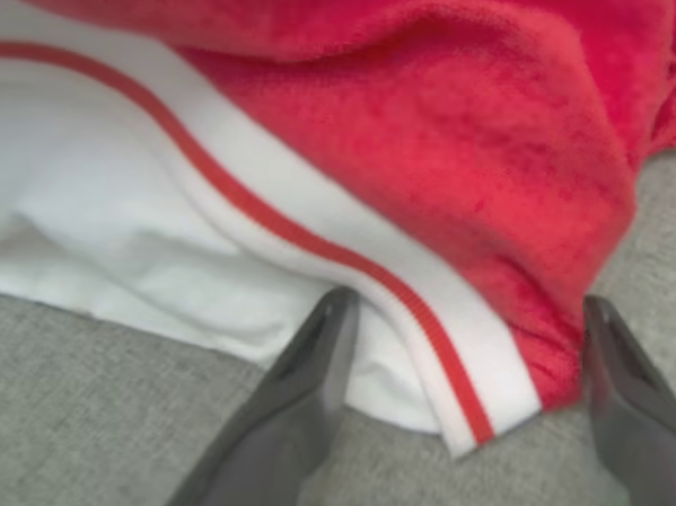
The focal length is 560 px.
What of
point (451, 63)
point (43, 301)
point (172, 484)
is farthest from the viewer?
point (43, 301)

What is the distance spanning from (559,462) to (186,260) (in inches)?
2.92

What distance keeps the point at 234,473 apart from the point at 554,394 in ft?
0.171

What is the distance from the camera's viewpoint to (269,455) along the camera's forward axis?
0.248ft

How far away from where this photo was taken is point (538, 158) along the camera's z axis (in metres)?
0.080

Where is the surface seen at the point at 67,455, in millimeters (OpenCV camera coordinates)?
(-46, 36, 107)

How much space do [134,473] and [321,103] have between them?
0.070 m

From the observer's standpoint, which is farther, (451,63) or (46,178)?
(46,178)

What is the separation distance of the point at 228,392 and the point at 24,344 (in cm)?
4.3

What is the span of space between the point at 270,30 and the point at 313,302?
4.8 cm

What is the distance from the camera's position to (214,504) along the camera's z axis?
6.8 cm

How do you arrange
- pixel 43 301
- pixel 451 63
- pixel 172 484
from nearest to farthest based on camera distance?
pixel 451 63 → pixel 172 484 → pixel 43 301

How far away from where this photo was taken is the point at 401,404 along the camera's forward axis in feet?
0.315

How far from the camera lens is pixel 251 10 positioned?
7.6 cm

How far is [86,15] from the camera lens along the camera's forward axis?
0.079 meters

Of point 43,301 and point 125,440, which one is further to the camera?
point 43,301

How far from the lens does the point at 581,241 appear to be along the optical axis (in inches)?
3.29

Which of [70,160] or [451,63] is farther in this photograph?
[70,160]

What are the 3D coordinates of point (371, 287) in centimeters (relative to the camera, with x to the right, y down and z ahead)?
(0.6, 0.6, 9.5)

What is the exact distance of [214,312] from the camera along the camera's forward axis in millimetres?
110

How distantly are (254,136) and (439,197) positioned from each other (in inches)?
1.16

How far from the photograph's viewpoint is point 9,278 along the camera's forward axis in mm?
128

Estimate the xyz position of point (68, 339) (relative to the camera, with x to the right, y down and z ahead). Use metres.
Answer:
(-0.051, 0.017, 0.121)
